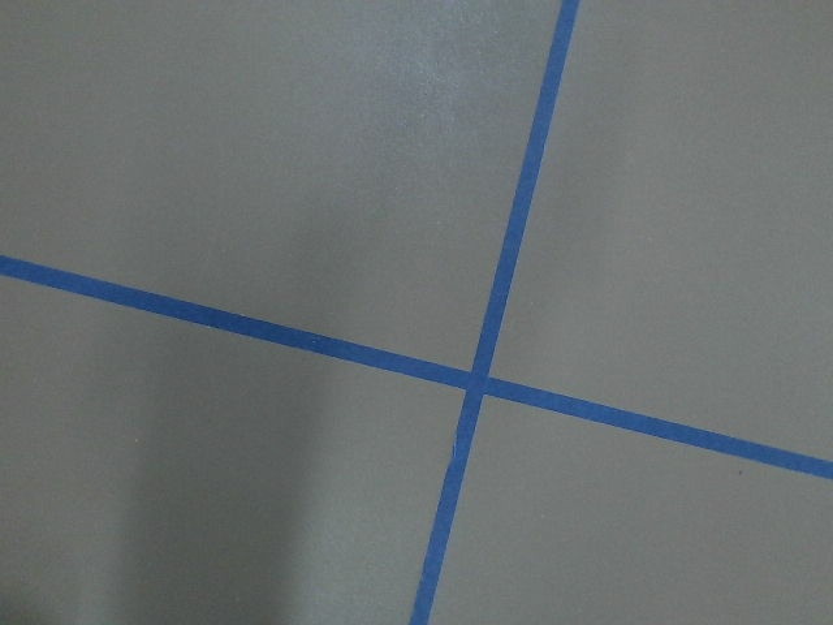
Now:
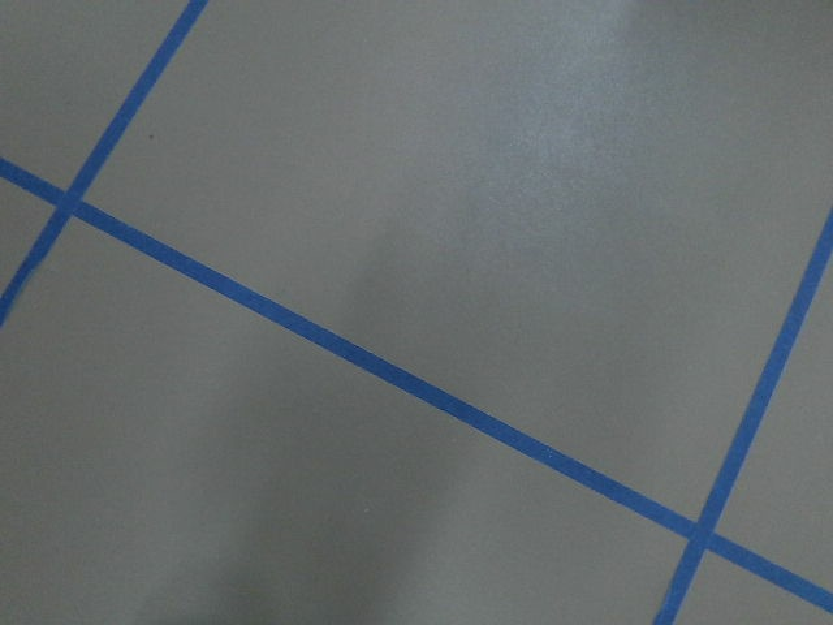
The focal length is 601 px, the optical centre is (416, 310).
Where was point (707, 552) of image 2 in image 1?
[486, 397]
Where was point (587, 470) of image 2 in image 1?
[354, 346]
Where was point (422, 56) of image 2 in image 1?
out of view
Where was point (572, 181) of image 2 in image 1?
[280, 54]
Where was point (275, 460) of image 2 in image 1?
[27, 411]
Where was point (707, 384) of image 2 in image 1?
[457, 235]
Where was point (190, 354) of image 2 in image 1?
out of view
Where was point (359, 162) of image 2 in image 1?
[44, 78]
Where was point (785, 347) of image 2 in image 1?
[528, 181]
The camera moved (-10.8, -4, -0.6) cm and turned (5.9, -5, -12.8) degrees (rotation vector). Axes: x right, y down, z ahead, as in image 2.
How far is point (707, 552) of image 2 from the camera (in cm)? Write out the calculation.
Match in image 1: (486, 397)
Lens distortion: small
Corrected for the turn = (486, 397) rotated by (-5.9, 5, 12.8) degrees = (513, 482)
Shift in x = 513 - 707 = -194 px
Pixels from centre = 513 - 416 = 97 px
Depth = (focal length * move right - pixels from centre * move ahead) / shift = (601 * (-10.8) - 97 * (-0.6)) / (-194) = (-6490.8 - (-58.2)) / (-194) = -6432.6 / (-194) = 33.2 cm
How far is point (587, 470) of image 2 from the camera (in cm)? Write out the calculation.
Match in image 1: (354, 346)
Lens distortion: small
Corrected for the turn = (354, 346) rotated by (-5.9, 5, 12.8) degrees = (393, 399)
Shift in x = 393 - 587 = -194 px
Pixels from centre = 393 - 416 = -23 px
Depth = (focal length * move right - pixels from centre * move ahead) / shift = (601 * (-10.8) - (-23) * (-0.6)) / (-194) = (-6490.8 - 13.8) / (-194) = -6504.6 / (-194) = 33.5 cm
